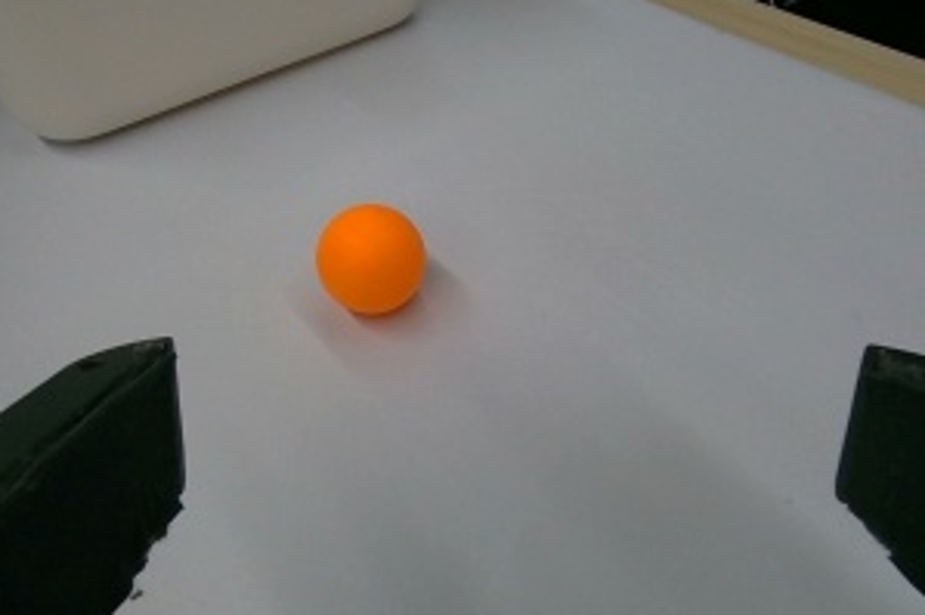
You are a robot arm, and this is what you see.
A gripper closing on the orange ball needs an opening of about 3.8 centimetres.
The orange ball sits 23.2 centimetres from the camera.
